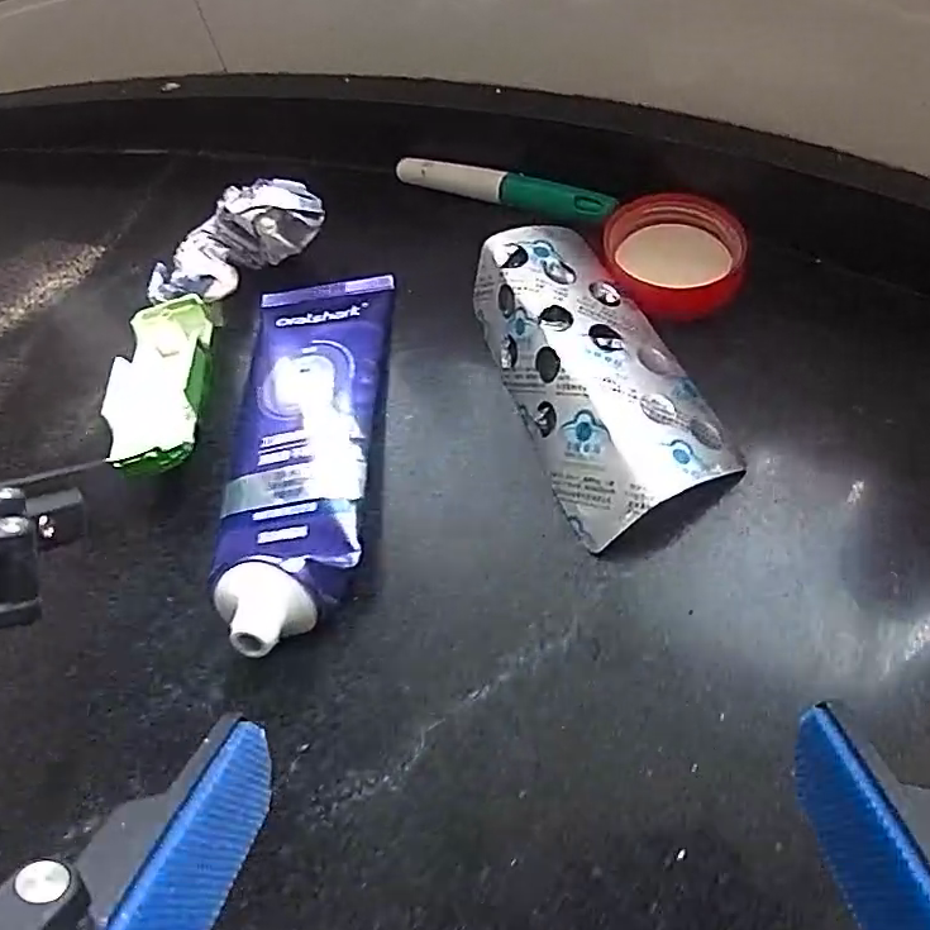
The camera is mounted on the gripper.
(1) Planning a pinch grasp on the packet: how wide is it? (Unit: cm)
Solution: 5.2
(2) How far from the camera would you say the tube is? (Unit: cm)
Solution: 23.9
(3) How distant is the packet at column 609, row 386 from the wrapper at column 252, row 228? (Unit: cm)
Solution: 15.1
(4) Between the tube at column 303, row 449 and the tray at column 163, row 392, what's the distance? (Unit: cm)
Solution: 5.9
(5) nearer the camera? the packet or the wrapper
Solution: packet
